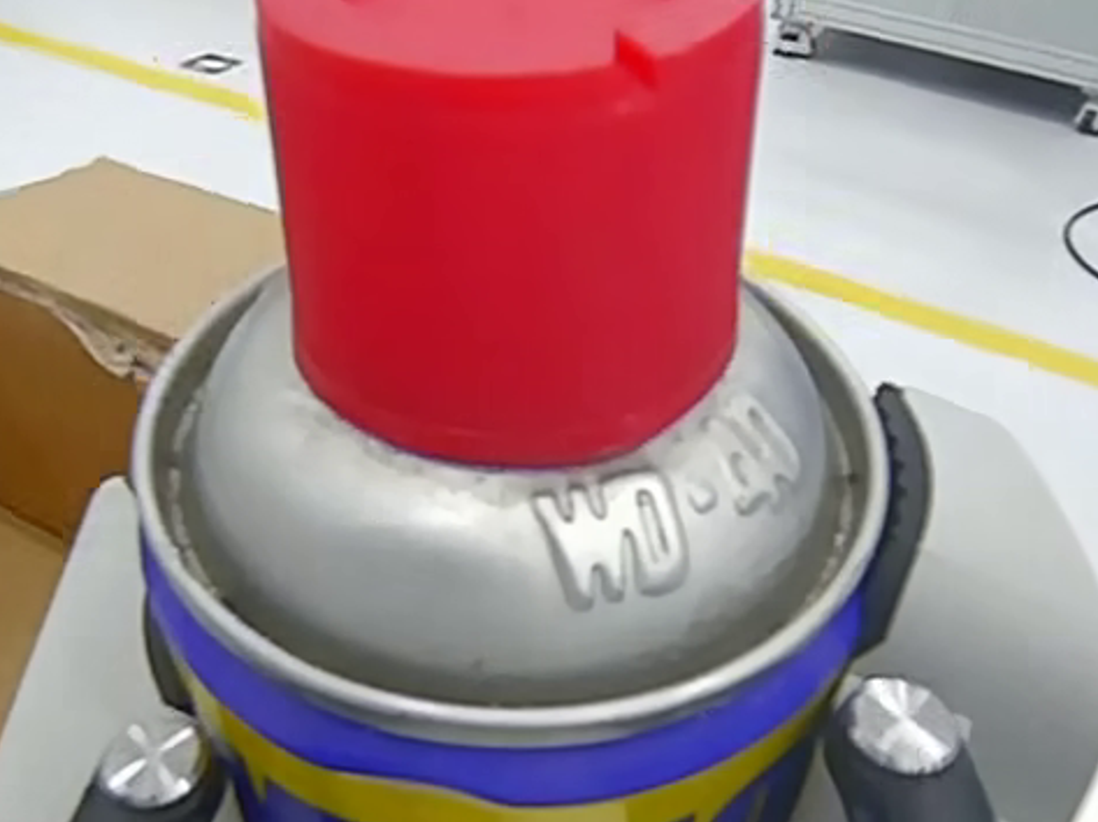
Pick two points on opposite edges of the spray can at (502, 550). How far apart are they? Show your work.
Physical span: about 5.7 cm
Edges: (149, 599), (885, 498)
Span in the image = sqrt((885 - 149)^2 + (599 - 498)^2) = 743 px
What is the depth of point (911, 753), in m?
0.08
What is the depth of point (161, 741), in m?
0.09
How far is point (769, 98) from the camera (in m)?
2.75
